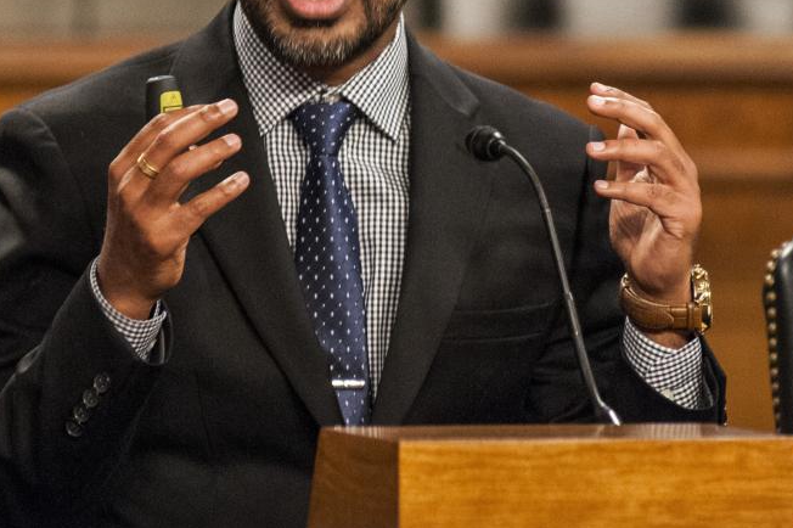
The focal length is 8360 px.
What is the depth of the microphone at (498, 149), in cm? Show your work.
Edges: (479, 125), (621, 423)
Real size across the view ≈ 20.2 cm
Size in the image = √((621 − 479)² + (423 − 125)²) = 330 px
Distance from the camera = focal length × real size ÷ size in the image = 8360 × 20.2 ÷ 330 = 511.7 cm
